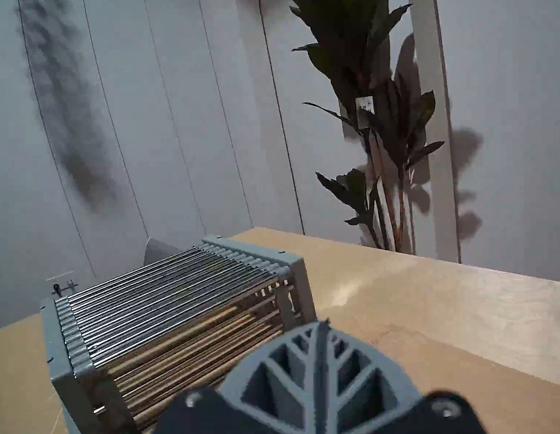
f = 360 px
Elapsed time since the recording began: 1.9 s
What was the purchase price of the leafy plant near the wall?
The price of the plant cannot be determined from the photo.
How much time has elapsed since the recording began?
1.9 s
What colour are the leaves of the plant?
The leaves of the plant are dark green.
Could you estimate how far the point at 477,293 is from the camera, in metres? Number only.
0.4
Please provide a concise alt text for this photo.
A rack with parallel metal rods rests on a wooden surface, with a leafy plant standing near a pale panelled wall behind it.
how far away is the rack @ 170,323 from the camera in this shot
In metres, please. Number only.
0.3
